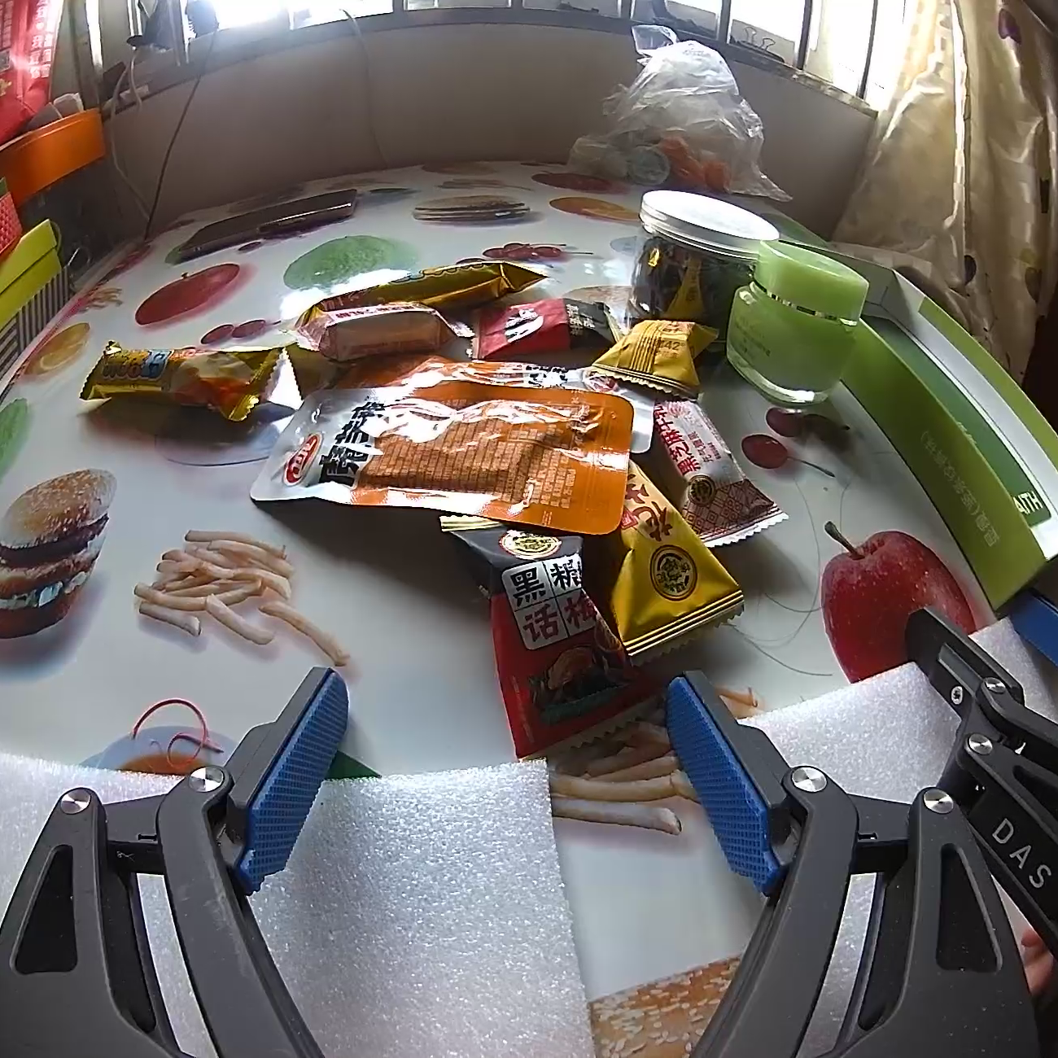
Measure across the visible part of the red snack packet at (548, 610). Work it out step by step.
Real size ≈ 5.4 cm
Opposite edges: (522, 530), (590, 736)
Size in the image = sqrt((590 - 522)^2 + (736 - 530)^2) = 217 px
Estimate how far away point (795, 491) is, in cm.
16.1
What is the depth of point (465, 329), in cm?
20.4
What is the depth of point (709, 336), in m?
0.20
